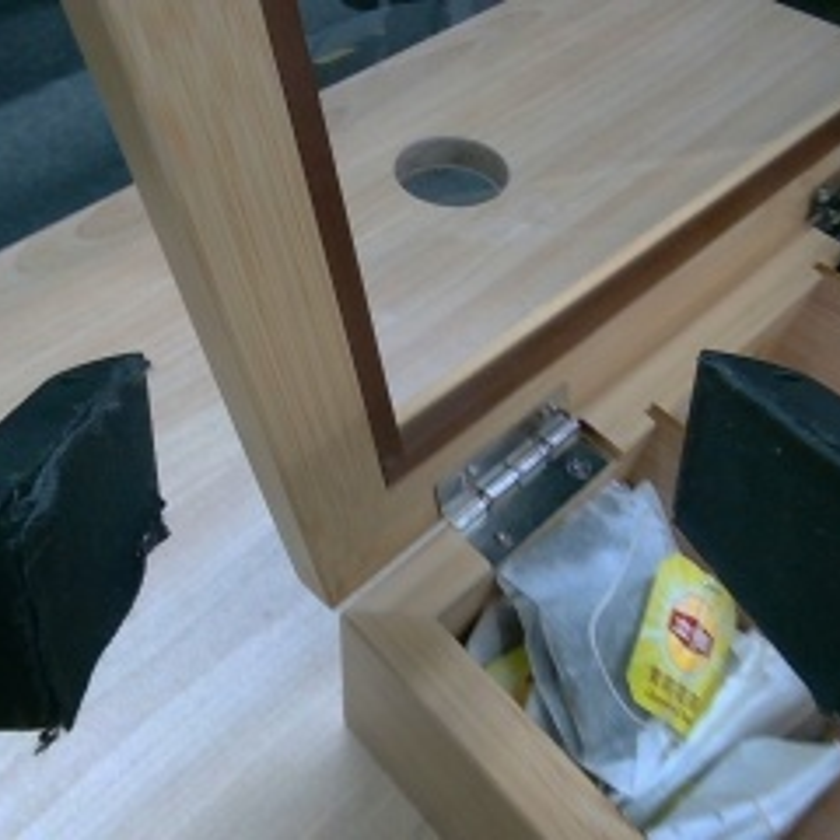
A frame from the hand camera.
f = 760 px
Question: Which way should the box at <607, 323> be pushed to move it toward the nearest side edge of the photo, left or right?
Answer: right

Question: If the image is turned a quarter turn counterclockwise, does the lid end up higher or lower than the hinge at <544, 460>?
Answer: lower

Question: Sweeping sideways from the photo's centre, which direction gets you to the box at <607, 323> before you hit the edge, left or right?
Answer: right

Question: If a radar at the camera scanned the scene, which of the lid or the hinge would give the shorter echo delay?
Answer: the lid

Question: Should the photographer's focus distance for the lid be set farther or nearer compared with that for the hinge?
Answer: nearer

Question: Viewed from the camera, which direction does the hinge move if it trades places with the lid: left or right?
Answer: left

